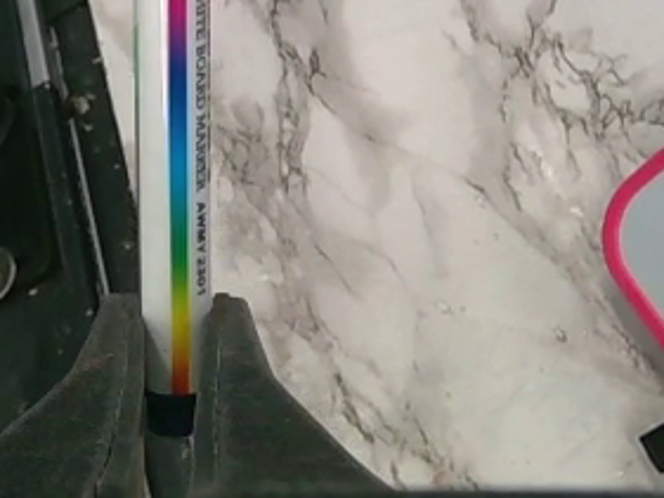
I want to know how far the white marker at (180, 48) is from the camera. 0.122 meters
